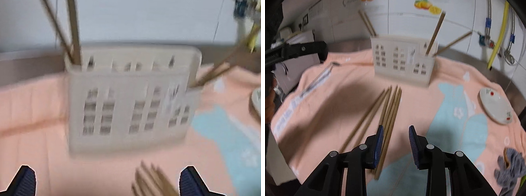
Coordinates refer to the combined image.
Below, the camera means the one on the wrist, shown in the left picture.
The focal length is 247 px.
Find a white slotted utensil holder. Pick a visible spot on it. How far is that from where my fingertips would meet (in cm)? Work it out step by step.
Where the fingertips would meet: pixel (107, 170), depth: about 13.1 cm
White slotted utensil holder: pixel (128, 104), depth: about 30.1 cm
Forward = object depth - fingertip depth = 30.1 - 13.1 = 17.0 cm
Right of the fingertips: about 2.6 cm
Down from the fingertips: about -3.7 cm
Total distance = sqrt(forward^2 + right^2 + down^2) = sqrt(17.0^2 + 2.6^2 + (-3.7)^2) = 17.6 cm
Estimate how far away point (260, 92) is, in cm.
51.6
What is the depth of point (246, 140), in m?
0.41
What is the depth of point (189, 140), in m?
0.40
